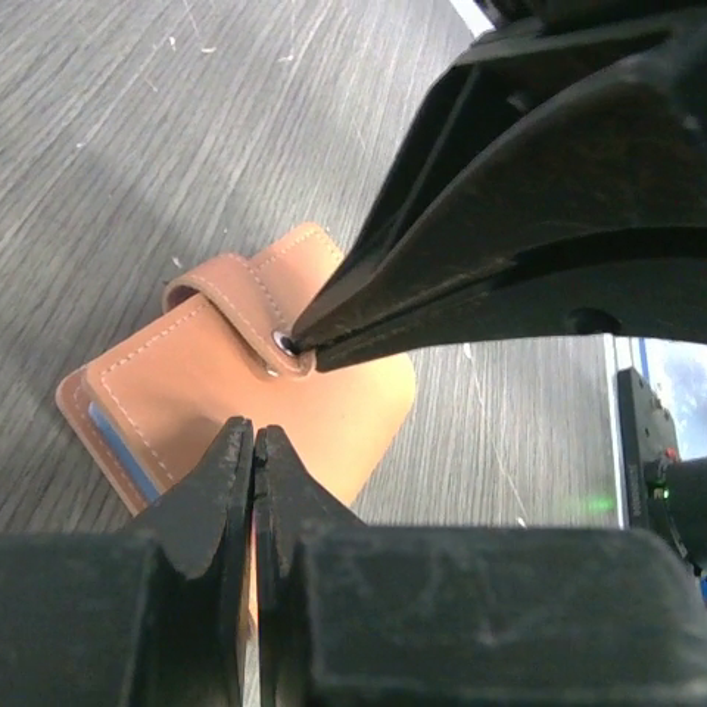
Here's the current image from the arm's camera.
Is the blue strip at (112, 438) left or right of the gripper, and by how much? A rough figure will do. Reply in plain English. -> About 3 centimeters to the left, I think.
